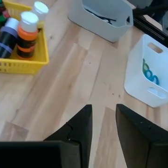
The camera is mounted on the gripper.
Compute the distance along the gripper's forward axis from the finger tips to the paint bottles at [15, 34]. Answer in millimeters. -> 202mm along the approach axis.
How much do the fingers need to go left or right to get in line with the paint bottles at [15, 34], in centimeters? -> 15.7cm to the left, more or less.
